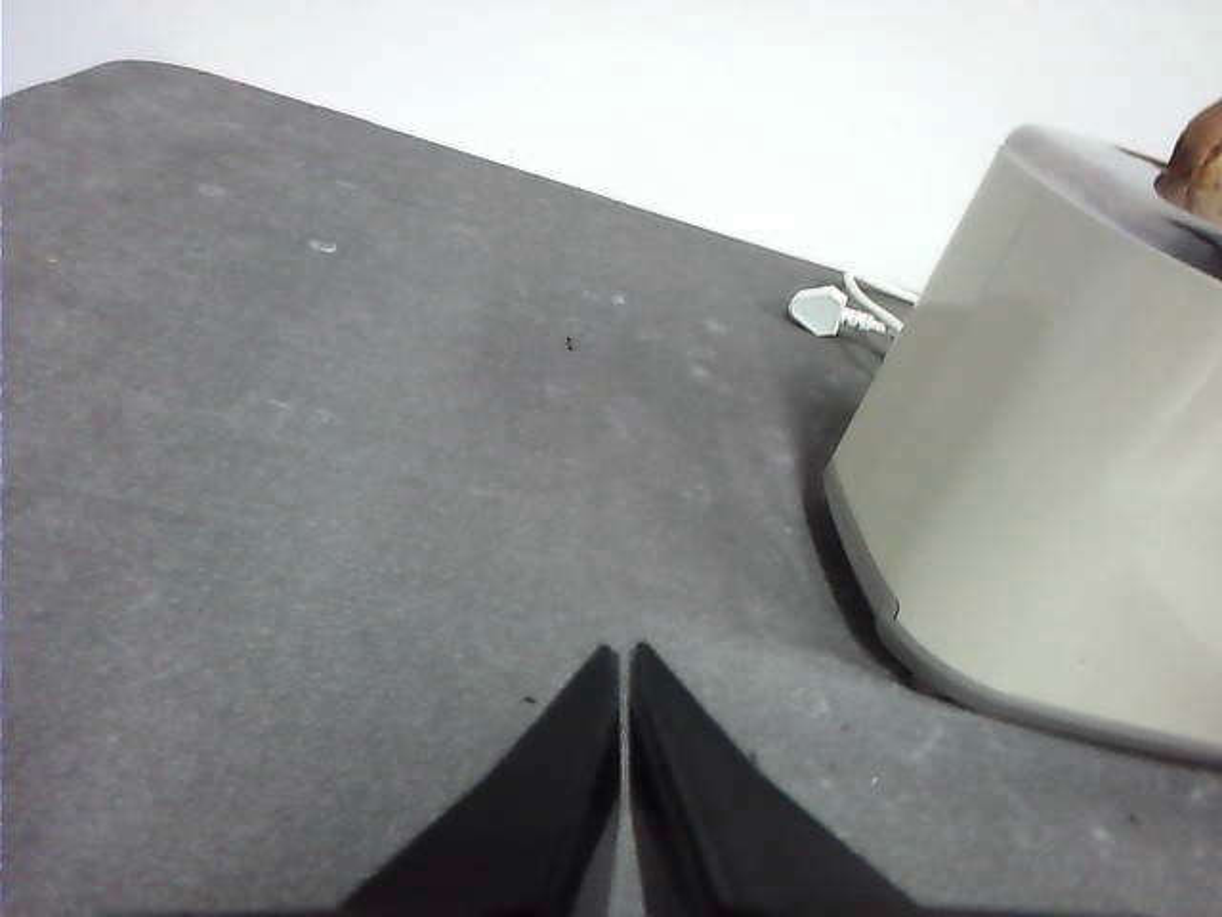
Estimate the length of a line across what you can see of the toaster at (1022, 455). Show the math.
Real span ≈ 21.6 cm
Endpoints: (1022, 128), (1022, 723)
Span in pixels = 723 - 128 = 595 px
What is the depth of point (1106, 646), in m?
0.293
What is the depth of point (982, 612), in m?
0.298
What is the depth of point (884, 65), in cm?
67.7
